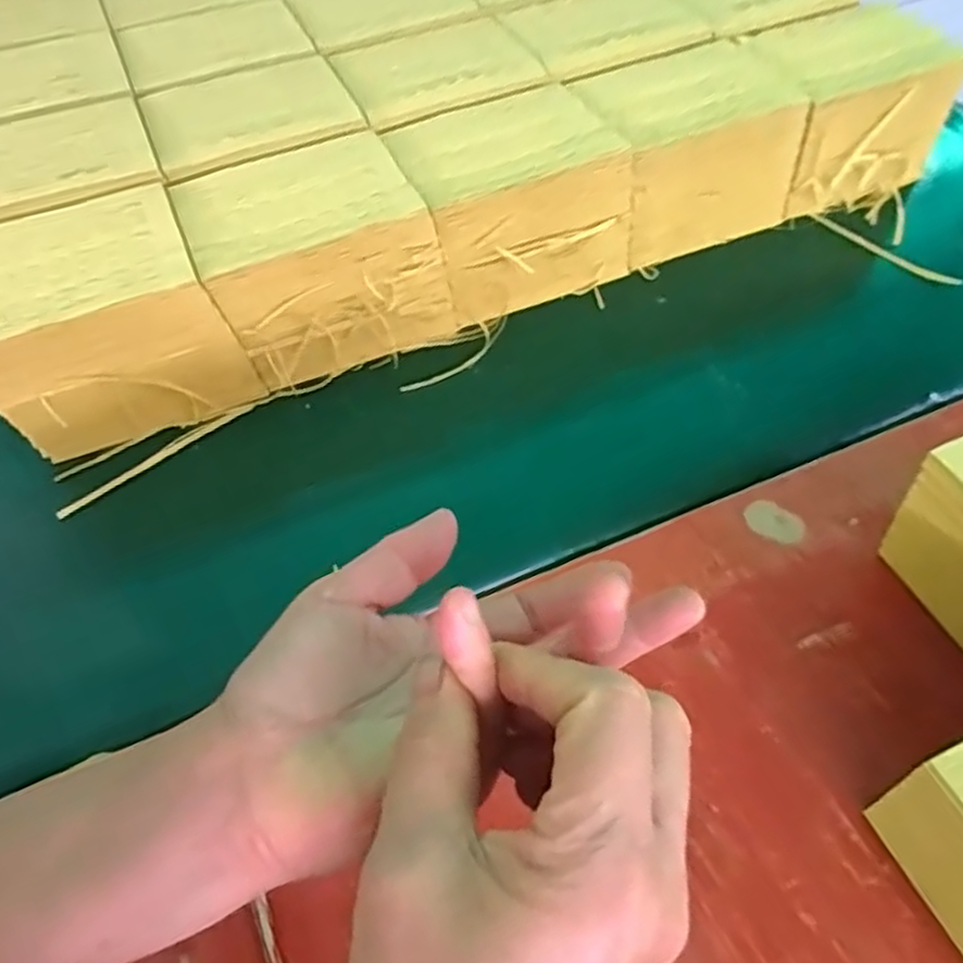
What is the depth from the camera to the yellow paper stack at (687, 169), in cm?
66.6
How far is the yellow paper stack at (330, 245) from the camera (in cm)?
59.0
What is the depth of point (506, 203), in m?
0.564
